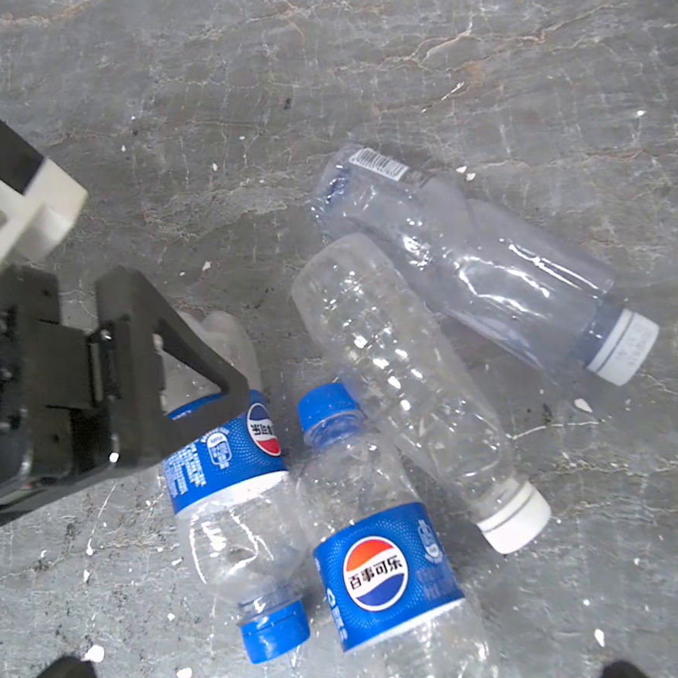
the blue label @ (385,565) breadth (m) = 0.052
